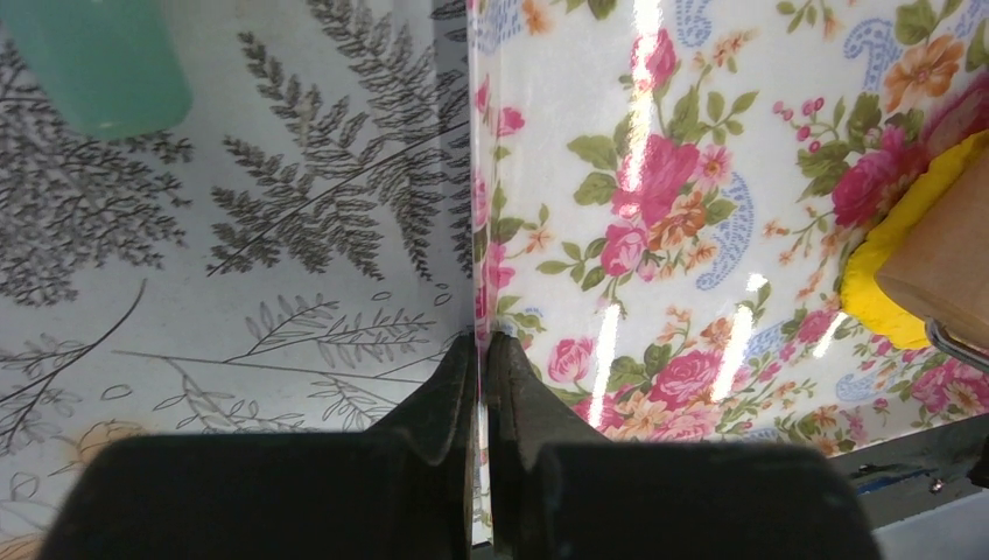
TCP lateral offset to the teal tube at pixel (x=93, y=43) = 5.7 cm left
